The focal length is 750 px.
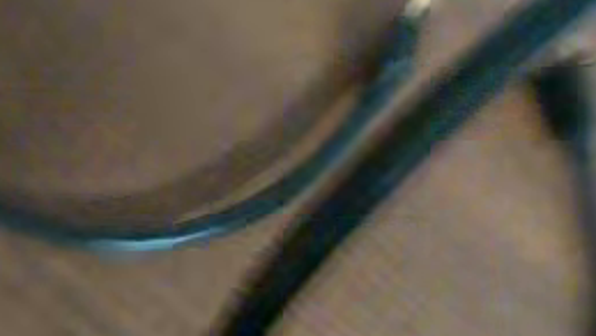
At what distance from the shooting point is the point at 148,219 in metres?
0.171

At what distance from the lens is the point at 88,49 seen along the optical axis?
0.176m

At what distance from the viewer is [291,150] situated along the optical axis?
0.630 feet

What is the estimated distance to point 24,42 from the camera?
170mm

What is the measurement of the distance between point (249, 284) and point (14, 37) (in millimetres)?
81

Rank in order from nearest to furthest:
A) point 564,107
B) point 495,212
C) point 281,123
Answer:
point 281,123 → point 495,212 → point 564,107

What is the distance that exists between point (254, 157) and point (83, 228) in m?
0.047

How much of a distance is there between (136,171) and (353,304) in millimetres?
62

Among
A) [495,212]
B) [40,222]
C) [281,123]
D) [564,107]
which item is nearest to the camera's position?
[40,222]

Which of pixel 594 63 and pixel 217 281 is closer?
pixel 217 281

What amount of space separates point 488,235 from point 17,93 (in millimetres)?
127

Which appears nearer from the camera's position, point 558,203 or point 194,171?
point 194,171

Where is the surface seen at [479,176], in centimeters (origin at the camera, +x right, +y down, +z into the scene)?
(4.7, 0.2, 21.5)

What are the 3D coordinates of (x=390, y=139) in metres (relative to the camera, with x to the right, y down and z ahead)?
(0.023, -0.007, 0.206)

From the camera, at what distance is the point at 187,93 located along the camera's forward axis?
0.605 feet

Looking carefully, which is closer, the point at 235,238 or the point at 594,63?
the point at 235,238

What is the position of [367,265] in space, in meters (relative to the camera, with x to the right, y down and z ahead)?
(0.016, 0.024, 0.192)

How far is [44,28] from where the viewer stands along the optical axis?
0.173 meters

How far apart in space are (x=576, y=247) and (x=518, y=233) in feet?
0.060

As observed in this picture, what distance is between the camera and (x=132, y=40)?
0.597 feet

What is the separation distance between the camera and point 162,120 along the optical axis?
179 mm

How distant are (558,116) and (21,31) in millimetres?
152

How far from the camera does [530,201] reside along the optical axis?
0.219 m
